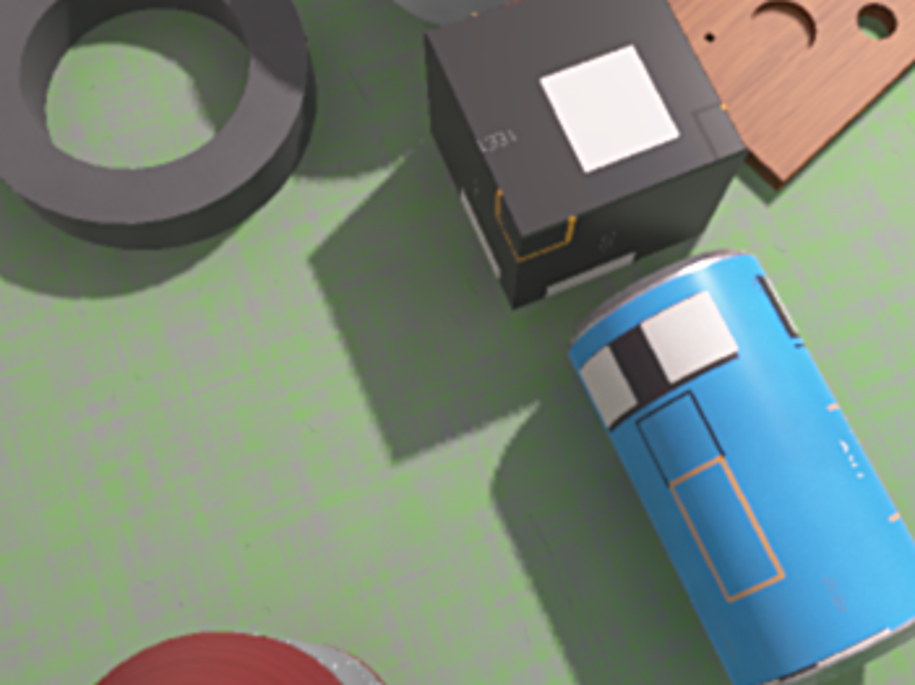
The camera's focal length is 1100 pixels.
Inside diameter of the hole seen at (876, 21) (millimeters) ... 16 mm
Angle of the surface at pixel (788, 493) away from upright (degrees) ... 85°
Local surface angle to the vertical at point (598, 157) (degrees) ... 90°
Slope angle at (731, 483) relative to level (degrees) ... 27°
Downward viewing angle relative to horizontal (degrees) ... 74°
